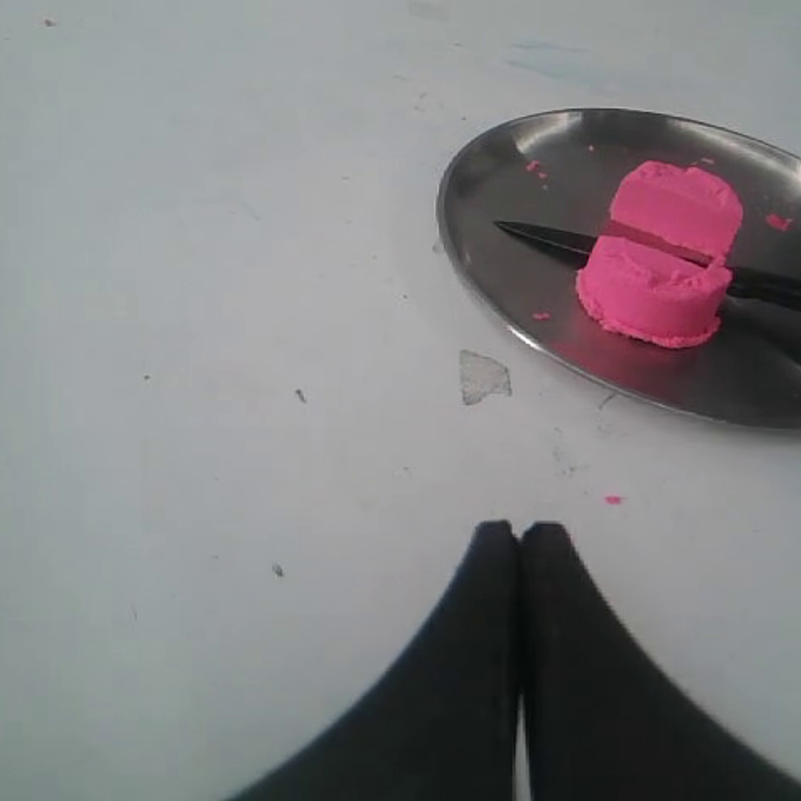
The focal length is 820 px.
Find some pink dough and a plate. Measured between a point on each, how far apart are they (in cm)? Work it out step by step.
Pink dough: pixel (643, 292), depth ≈ 35.3 cm
Plate: pixel (776, 367), depth ≈ 35.9 cm
Gap across the image ≈ 6.7 cm
Depth gap = 35.9 − 35.3 = 0.6 cm
Straight-line distance = √(gap across the image² + depth gap²) = √(6.7² + 0.6²) = 6.7 cm
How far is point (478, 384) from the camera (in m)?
0.320
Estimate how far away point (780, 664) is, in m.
0.249
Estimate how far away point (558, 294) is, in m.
0.373
